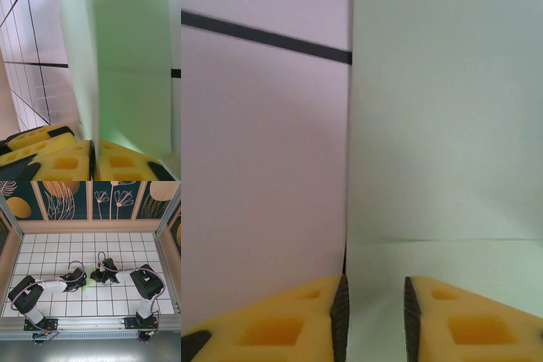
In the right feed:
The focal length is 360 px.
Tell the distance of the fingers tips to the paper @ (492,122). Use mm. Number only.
69

